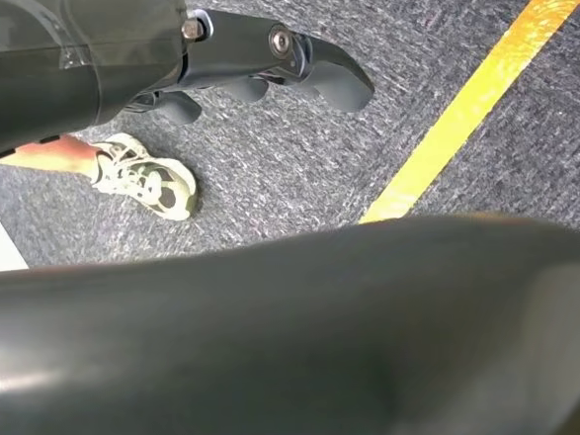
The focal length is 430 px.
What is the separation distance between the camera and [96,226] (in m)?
0.996

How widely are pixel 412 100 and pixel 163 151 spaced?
1.579 ft

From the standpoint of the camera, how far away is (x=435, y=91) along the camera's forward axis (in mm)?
595

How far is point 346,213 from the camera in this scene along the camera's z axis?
670mm

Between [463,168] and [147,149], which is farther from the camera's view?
[147,149]

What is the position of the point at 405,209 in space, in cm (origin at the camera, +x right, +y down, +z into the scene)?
(15.9, -1.2, 62.2)

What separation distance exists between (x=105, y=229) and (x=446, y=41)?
79.8 centimetres

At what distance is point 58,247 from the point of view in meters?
1.087

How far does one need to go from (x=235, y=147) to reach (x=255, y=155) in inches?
1.76

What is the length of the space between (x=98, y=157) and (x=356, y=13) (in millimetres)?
541

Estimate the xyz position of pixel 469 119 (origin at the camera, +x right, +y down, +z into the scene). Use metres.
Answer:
(0.227, -0.126, 0.576)

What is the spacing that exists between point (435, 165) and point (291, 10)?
1.096 feet

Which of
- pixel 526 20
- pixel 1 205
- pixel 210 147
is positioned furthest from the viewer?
pixel 1 205

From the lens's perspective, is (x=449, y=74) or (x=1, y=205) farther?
(x=1, y=205)

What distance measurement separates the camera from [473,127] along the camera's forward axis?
575mm

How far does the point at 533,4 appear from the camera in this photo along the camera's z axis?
1.769 feet

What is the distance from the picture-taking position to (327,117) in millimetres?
673

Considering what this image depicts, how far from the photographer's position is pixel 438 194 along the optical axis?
1.967 feet

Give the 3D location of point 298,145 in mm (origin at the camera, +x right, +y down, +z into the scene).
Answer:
(12, -116, 701)

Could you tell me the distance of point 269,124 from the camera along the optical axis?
0.724 meters

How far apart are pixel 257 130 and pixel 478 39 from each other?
0.346m

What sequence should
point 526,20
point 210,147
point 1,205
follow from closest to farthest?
point 526,20 → point 210,147 → point 1,205

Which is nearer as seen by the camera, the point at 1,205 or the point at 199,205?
the point at 199,205
